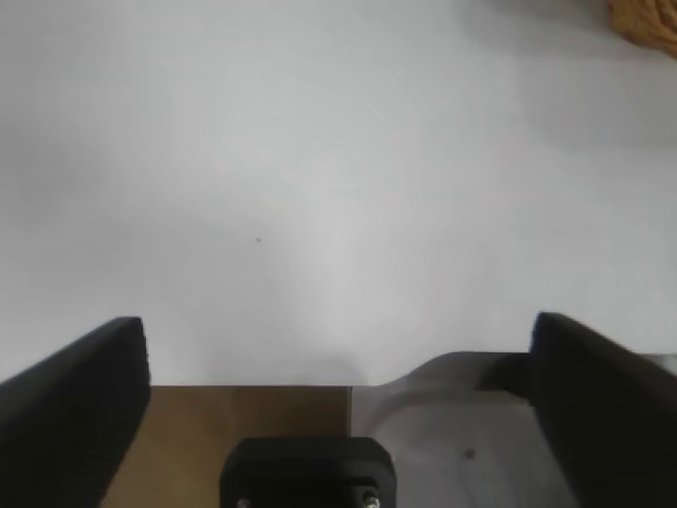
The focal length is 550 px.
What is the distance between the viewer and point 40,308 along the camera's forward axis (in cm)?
33.5

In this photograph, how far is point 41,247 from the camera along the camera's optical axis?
0.333m

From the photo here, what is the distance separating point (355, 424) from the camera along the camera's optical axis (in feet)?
1.165

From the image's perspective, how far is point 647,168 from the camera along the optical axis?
0.353m

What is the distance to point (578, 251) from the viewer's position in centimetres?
35.4

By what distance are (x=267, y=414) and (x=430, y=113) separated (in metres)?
0.216

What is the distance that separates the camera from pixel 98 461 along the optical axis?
102 millimetres

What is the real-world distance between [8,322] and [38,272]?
35mm

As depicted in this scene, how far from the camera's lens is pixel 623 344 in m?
0.360

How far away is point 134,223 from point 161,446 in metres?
0.141

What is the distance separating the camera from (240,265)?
0.340m

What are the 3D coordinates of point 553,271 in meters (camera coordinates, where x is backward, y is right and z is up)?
(-0.354, 0.134, -0.021)

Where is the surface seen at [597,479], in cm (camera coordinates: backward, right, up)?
(-9.8, 4.5, -4.3)

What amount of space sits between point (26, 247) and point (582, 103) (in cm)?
35.4

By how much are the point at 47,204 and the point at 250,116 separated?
13.3 cm

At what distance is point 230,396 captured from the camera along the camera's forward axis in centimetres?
34.8

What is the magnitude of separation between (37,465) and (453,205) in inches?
11.56

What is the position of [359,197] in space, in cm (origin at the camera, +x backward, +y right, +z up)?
(-34.3, 0.9, 2.6)
